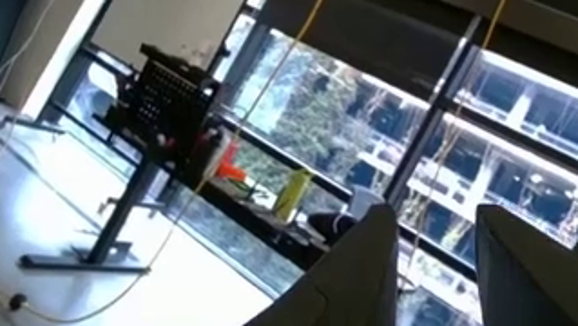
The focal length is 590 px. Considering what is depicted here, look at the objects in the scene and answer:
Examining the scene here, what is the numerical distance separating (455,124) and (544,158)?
0.543 metres

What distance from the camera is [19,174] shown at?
12.320 feet

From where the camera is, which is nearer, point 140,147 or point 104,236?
point 140,147

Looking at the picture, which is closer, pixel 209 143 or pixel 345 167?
pixel 209 143

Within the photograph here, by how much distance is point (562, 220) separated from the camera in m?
3.048

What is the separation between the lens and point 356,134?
11.736 feet

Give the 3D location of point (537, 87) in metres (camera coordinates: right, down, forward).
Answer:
(1.411, -0.425, 3.158)

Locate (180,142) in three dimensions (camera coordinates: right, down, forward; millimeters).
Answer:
(-425, -88, 2449)

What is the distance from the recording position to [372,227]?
0.093 m

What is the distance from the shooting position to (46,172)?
155.05 inches

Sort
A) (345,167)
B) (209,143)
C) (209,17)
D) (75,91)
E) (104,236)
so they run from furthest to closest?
(75,91)
(209,17)
(345,167)
(104,236)
(209,143)

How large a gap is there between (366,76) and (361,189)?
853 mm

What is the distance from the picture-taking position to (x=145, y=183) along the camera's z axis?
2938mm

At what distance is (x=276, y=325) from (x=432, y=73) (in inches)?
136.93

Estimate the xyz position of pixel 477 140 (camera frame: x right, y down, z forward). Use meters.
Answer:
(1.095, -0.130, 3.295)

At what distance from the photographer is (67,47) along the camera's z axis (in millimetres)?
4502

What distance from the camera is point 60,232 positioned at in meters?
3.285

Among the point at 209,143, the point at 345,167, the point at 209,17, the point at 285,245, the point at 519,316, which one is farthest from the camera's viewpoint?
the point at 209,17

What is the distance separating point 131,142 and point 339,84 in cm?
151.3

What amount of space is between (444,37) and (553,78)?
67.8cm

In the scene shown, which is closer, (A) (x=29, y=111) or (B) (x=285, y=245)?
(B) (x=285, y=245)

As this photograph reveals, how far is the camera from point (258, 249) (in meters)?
3.736

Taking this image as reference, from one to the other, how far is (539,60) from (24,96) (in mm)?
3619
